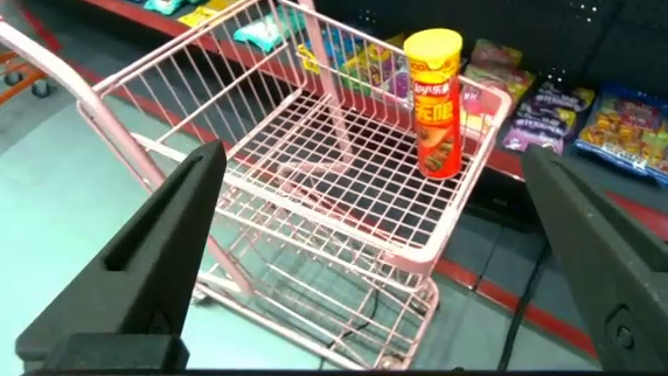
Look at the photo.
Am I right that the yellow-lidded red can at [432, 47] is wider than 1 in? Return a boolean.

True

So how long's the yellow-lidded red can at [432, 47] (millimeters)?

Roughly 209 mm.

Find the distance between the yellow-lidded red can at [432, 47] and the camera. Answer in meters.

Roughly 0.448 m.

